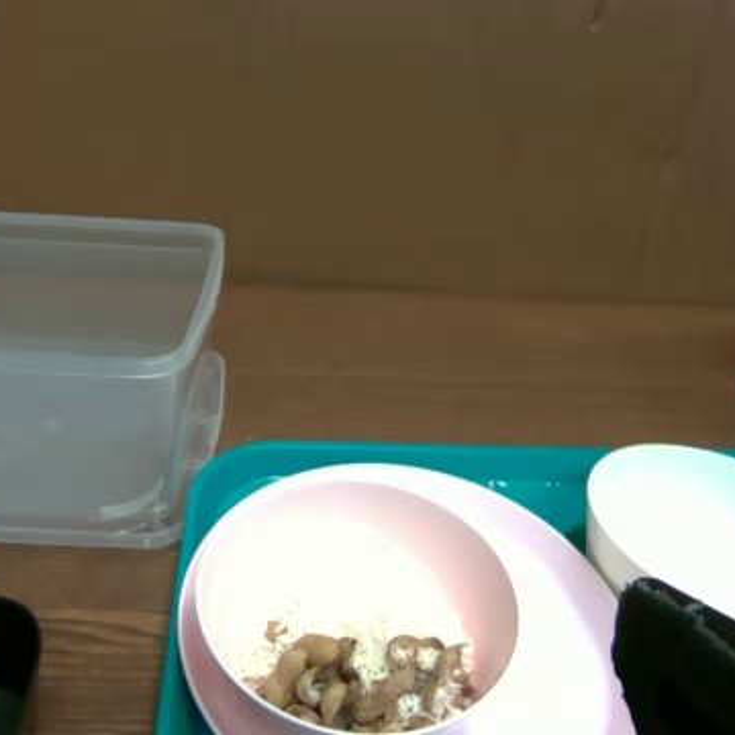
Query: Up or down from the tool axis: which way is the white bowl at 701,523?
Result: down
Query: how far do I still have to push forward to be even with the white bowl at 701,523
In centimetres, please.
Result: 20.1 centimetres
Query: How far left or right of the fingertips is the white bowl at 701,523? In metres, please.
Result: 0.207 metres to the right
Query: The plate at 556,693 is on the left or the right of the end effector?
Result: right
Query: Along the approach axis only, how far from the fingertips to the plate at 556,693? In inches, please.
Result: 4.2 inches
